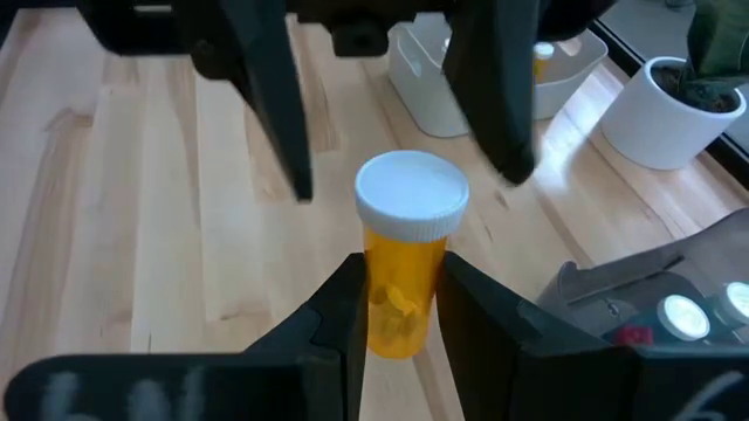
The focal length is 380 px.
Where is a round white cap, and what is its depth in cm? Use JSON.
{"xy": [682, 317], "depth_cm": 22.4}
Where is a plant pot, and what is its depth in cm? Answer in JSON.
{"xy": [659, 130], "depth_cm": 36.7}
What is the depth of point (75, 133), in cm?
34.2
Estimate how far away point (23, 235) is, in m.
0.280
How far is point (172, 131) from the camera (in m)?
0.356
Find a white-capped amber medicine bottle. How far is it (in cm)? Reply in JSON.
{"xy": [412, 186], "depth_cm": 8.5}
